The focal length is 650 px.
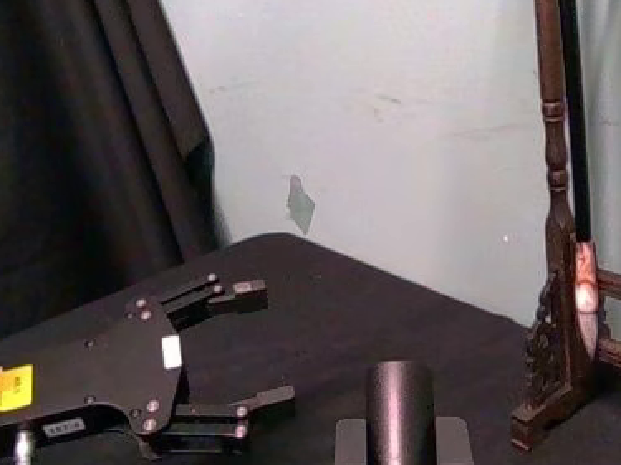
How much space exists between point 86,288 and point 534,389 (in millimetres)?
726

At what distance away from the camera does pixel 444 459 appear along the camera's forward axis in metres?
0.141

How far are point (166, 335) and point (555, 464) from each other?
23.9cm

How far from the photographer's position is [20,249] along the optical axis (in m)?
0.895

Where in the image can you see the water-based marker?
(403, 460)

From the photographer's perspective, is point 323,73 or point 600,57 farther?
point 323,73

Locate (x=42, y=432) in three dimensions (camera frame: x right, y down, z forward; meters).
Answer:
(-0.127, 0.096, 0.322)

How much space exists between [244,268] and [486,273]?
0.318 metres

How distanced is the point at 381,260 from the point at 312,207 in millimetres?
132

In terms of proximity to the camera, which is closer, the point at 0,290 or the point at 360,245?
the point at 360,245

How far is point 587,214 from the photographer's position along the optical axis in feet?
1.104

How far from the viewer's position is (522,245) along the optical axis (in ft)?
1.622

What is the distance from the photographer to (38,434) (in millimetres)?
322

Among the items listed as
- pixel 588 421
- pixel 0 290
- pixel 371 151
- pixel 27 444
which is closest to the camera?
pixel 27 444

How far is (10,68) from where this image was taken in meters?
0.865

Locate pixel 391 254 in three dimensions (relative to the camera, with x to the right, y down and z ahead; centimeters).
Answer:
(8.3, 2.2, 65.9)

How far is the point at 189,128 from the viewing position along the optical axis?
3.103 feet

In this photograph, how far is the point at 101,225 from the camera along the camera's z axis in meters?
0.962
